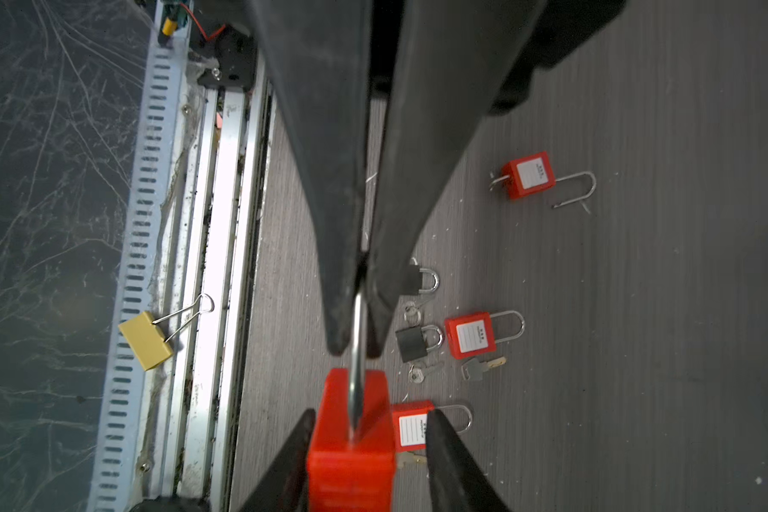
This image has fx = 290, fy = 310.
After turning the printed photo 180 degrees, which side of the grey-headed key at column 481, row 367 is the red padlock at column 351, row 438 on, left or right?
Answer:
Right
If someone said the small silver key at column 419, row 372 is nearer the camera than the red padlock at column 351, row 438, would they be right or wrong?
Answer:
Wrong
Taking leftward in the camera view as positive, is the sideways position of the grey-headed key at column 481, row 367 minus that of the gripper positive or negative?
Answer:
Negative
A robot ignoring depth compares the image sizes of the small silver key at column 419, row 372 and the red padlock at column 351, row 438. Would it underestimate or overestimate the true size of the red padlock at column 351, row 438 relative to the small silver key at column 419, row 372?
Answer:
Overestimate
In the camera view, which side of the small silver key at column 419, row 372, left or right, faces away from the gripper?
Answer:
Right
